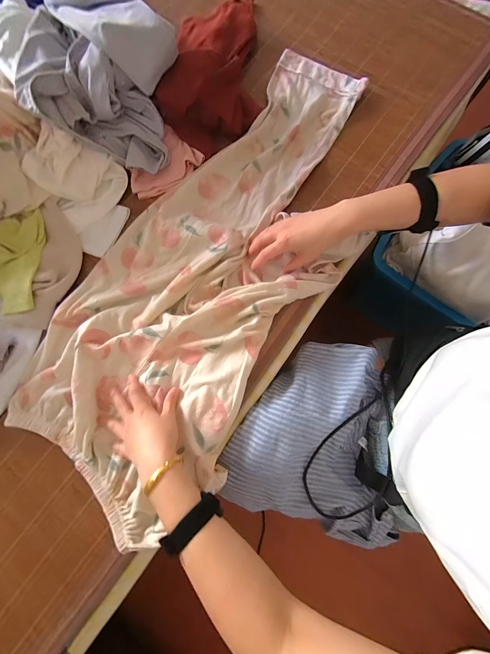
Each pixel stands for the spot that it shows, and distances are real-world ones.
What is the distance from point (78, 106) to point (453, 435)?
69.5 centimetres

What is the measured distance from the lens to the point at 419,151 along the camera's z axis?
0.513 m

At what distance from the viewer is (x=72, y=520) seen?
1.307ft

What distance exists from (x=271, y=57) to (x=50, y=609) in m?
1.071

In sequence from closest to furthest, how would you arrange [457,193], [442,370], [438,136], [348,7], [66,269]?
[442,370] → [457,193] → [66,269] → [438,136] → [348,7]

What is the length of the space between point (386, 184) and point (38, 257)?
657 mm

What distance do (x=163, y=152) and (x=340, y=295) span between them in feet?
2.429

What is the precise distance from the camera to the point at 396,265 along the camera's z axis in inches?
23.34

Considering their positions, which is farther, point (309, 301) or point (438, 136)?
point (438, 136)

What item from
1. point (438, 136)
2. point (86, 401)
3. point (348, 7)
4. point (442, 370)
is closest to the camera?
point (442, 370)

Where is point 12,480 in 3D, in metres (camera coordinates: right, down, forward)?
(-0.368, 0.245, 0.411)

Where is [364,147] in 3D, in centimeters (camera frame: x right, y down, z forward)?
(23.3, -34.5, 49.5)

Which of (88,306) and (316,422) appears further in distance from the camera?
(88,306)

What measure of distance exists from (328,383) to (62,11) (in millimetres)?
775

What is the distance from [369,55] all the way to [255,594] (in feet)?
2.993

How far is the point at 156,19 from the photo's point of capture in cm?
41.2

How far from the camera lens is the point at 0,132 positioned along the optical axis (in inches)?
16.36

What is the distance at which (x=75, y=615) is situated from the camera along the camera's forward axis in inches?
14.59

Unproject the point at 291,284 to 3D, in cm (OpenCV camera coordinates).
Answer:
(7.9, -6.8, 42.6)

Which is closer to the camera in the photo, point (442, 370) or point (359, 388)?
point (442, 370)

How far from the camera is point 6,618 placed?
37.4 cm

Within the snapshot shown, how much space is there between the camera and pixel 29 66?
1.421ft

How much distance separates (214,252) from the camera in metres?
0.444
